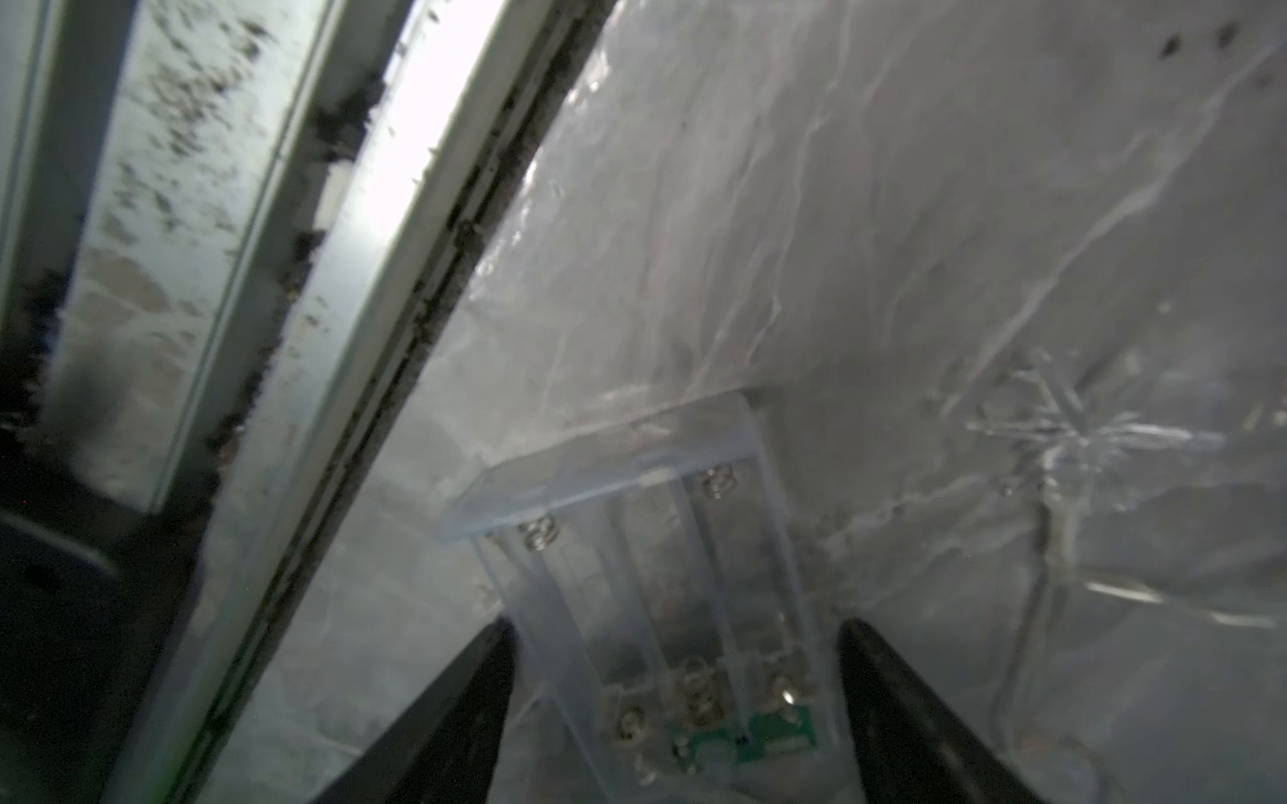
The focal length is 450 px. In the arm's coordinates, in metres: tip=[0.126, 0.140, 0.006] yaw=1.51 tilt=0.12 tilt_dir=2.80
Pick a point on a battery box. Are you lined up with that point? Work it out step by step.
Battery box: at (627, 528)
Going straight down, the gripper lands at: (667, 648)
Offset right in the picture ≈ -0.008 m
Offset up in the picture ≈ 0.028 m
Picture right, in the arm's axes = (cos(yaw), sin(yaw)) = (cos(1.51), sin(1.51)) = (0.061, 0.998)
Picture up, in the arm's axes = (-sin(yaw), cos(yaw)) = (-0.998, 0.061)
Move = offset right × picture right + offset up × picture up = -0.008 × (0.061, 0.998) + 0.028 × (-0.998, 0.061) = (-0.028, -0.006) m
Goal = tip + move = (0.126, 0.140) + (-0.028, -0.006) = (0.098, 0.134) m
Distance to move = √((-0.028)² + (-0.006)²) = 0.029 m
Lined up (within 0.02 m)? 0.029 ≥ 0.02, so no
